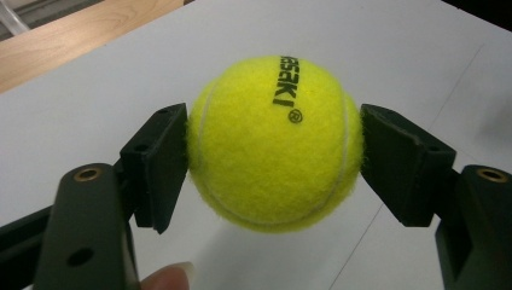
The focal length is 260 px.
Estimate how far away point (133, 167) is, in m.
0.076
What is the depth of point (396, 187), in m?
0.087
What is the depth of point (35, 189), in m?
0.186
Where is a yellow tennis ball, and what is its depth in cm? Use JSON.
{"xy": [274, 135], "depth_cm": 8.7}
